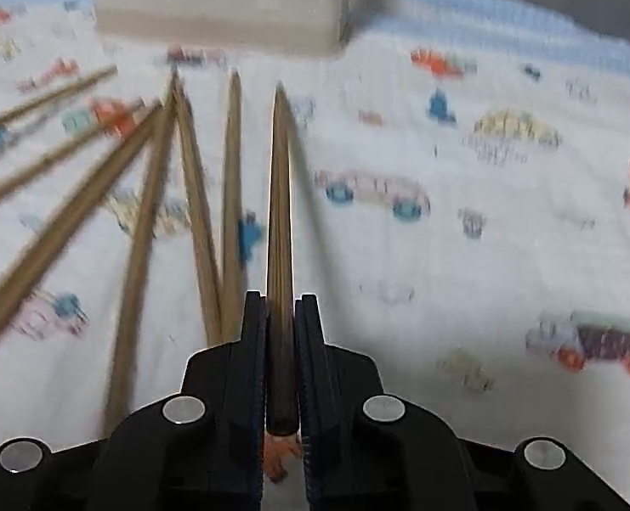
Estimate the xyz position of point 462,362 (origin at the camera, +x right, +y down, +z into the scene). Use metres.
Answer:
(0.057, 0.042, 0.195)

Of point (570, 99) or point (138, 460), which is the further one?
point (570, 99)

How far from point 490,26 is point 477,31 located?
0.75 inches

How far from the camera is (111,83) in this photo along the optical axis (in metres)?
0.303

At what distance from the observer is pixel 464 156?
0.271m

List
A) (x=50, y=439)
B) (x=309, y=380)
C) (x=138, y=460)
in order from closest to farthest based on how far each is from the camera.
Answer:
(x=138, y=460) → (x=309, y=380) → (x=50, y=439)

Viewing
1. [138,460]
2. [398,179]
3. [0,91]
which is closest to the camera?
[138,460]

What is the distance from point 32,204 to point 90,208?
0.035m

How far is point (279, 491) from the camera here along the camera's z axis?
0.162m

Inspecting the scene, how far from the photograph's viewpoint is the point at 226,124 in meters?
0.279

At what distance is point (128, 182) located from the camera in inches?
9.72

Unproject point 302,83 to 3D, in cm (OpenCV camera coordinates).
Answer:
(-0.7, -10.5, 30.8)

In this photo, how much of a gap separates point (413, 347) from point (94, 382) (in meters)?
0.121

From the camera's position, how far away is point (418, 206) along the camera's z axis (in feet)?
0.806

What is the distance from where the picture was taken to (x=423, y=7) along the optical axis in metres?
0.383

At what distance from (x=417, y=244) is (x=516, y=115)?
13.0 cm

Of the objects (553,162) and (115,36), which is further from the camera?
(115,36)

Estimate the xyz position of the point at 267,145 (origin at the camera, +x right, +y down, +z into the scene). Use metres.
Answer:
(-0.025, -0.057, 0.269)

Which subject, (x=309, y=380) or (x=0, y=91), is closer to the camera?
(x=309, y=380)

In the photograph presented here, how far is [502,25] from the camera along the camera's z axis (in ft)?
1.244

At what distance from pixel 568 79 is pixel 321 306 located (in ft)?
0.850

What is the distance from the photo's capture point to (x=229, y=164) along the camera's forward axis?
10.04 inches

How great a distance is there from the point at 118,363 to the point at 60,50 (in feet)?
0.871
